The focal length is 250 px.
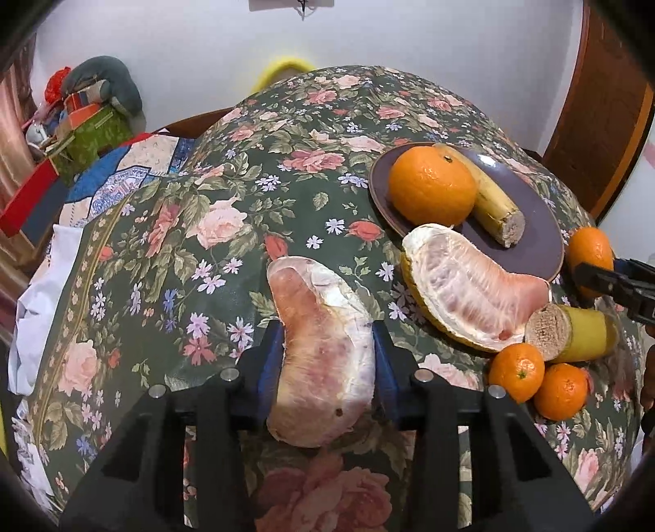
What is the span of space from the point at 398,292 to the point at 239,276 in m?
0.094

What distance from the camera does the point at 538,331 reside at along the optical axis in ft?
0.345

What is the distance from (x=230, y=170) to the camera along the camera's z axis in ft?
0.648

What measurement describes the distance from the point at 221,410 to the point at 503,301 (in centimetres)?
14.2

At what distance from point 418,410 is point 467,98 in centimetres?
185.3

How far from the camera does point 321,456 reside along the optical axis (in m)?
0.084

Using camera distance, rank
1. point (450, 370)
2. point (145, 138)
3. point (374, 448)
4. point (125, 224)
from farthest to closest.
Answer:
point (145, 138) → point (125, 224) → point (450, 370) → point (374, 448)

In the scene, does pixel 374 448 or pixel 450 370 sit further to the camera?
pixel 450 370

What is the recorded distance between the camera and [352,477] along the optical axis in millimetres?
77

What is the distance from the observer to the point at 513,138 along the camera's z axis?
146.8 cm

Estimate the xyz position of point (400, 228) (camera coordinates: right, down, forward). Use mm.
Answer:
(49, -25, 166)

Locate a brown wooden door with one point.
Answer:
[602,111]

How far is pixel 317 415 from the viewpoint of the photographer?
0.286 ft

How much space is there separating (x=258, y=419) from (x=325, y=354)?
0.046 meters

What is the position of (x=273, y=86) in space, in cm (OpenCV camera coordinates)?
(-13.0, -42.3, 48.3)

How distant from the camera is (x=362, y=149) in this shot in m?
0.260

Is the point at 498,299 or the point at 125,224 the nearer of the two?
the point at 498,299

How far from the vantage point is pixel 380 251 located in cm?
16.4
